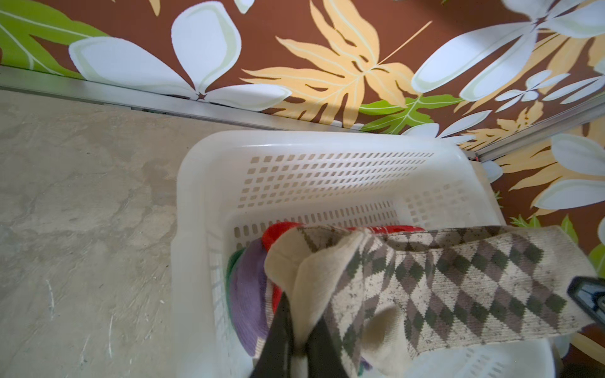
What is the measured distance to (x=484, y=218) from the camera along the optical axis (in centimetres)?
27.8

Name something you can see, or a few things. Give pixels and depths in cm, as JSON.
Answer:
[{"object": "argyle socks", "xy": [458, 285], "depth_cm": 18.4}]

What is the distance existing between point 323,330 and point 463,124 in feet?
1.749

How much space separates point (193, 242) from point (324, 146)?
0.122 m

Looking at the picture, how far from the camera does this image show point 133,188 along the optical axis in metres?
0.199

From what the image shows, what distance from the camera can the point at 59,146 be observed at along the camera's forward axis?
18.5 centimetres

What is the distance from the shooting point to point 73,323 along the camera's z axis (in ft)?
0.513

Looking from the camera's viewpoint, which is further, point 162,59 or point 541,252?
point 162,59

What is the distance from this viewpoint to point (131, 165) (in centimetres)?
20.4

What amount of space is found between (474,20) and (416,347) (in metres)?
0.316

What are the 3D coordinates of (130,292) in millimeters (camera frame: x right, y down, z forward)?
(-140, 83, 175)

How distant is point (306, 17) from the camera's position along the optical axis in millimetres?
205

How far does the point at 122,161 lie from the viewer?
0.202m

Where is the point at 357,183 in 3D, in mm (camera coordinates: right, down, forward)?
(74, -2, 274)

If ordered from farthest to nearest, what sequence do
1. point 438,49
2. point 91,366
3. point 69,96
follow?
1. point 438,49
2. point 69,96
3. point 91,366

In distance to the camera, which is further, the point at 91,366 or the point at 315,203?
the point at 315,203

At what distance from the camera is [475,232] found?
19.7 centimetres

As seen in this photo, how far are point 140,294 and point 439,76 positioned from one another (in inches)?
16.88
